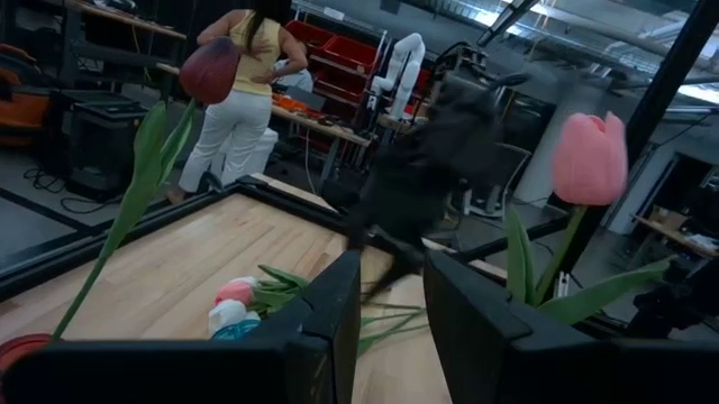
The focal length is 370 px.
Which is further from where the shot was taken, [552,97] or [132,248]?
[552,97]

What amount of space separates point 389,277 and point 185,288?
0.921ft

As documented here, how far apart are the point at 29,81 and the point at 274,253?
2.571 meters

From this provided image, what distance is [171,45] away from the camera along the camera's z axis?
3.547 metres

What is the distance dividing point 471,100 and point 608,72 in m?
5.629

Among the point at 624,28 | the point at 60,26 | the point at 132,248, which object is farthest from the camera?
the point at 624,28

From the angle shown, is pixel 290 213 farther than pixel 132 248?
Yes

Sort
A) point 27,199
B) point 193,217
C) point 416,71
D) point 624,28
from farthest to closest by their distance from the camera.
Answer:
point 624,28
point 416,71
point 27,199
point 193,217

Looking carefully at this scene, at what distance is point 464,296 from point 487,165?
10.34 inches

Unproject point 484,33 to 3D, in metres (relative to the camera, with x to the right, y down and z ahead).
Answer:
(1.508, -2.116, 4.434)

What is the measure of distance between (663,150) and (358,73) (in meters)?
4.253

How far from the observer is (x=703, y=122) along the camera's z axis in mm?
4612

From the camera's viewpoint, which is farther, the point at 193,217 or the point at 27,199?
the point at 27,199

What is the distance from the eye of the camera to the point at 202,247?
22.86 inches

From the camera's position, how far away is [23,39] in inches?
110.68

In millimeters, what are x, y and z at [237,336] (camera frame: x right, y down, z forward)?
(-109, 115, 317)

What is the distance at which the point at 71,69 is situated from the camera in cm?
288.1

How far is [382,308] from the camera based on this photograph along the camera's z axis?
1.977ft

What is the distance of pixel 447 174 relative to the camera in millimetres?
318

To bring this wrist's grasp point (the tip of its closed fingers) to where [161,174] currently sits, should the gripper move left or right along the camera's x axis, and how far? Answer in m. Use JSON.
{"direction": "left", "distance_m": 0.145}

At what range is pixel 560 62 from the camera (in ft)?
15.720

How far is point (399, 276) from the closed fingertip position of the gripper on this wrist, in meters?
0.282

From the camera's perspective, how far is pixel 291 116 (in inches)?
109.41

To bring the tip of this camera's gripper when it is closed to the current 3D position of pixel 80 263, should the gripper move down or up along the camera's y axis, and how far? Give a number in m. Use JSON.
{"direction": "down", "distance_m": 0.053}

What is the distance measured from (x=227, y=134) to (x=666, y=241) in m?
5.584

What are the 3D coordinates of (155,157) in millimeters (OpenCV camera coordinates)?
(-125, -29, 219)

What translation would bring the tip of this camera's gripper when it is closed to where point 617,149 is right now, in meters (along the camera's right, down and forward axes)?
(0.121, -0.048, 0.075)
